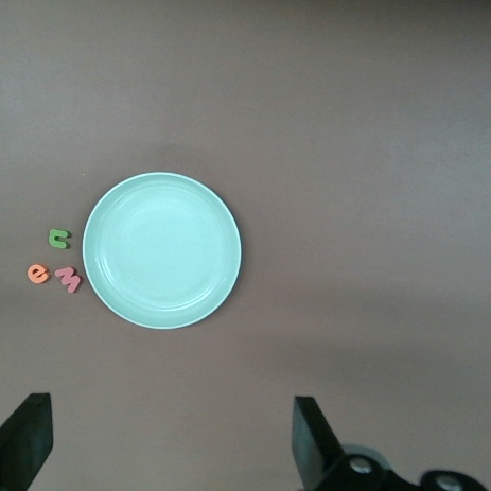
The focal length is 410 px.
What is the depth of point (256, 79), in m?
0.495
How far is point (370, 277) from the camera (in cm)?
52.9
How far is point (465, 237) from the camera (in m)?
0.513
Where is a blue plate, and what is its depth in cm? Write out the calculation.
Position in the image: (161, 241)
Opposite edges: (83, 250), (240, 250)
Size in the image = 240 - 83 = 157 px
Physical size ≈ 19.7 cm
Depth = focal length × physical size / size in the image = 410 × 19.7 / 157 = 51.4 cm
